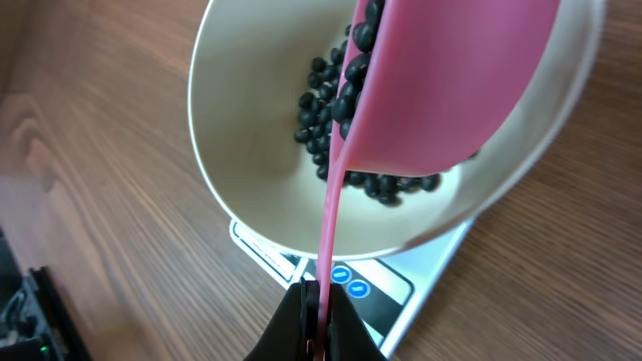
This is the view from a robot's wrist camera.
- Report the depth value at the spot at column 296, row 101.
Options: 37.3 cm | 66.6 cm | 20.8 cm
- 20.8 cm
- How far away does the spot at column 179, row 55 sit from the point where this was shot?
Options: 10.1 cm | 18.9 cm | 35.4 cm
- 35.4 cm
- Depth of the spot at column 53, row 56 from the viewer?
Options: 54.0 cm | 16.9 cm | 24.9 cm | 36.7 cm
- 54.0 cm
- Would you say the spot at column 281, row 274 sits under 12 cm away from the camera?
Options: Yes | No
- No
